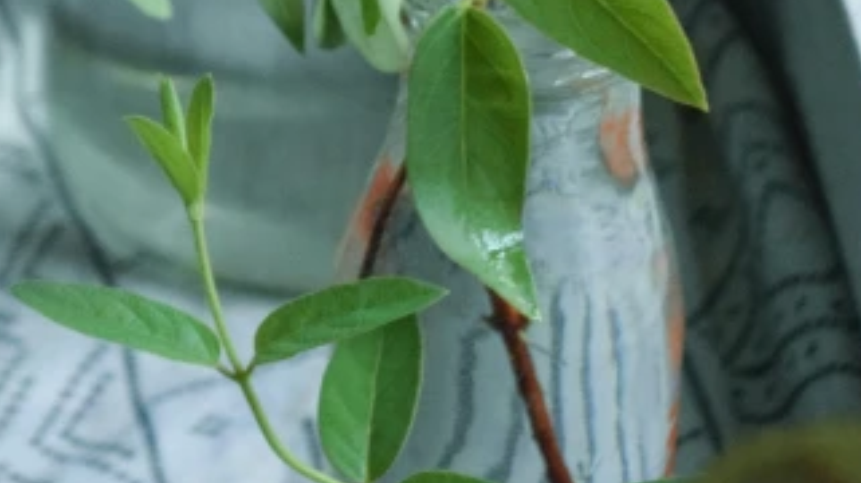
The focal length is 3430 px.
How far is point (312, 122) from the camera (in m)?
0.873
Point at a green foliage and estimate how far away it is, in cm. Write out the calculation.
Position in the image: (473, 148)
Opposite edges: (454, 9), (521, 312)
Apparent size = sqrt((521 - 454)**2 + (312 - 9)**2) = 310 px
Physical size ~ 5.6 cm
Depth = focal length * physical size / apparent size = 3430 * 5.6 / 310 = 62.0 cm
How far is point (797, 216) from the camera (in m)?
0.871
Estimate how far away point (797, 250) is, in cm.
86.1
